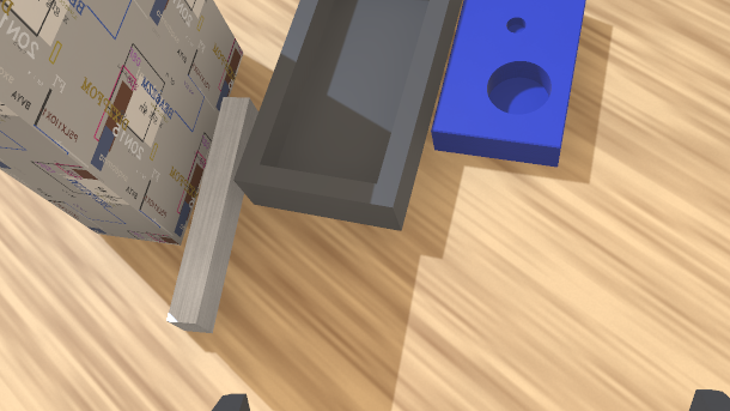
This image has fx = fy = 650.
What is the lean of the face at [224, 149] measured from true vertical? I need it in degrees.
90°.
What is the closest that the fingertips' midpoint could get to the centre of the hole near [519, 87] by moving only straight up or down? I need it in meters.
0.140 meters.
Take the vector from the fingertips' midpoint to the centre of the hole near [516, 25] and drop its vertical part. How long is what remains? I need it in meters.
0.171 meters.
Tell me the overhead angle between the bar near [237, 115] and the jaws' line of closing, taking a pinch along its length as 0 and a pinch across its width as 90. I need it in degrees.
83°.
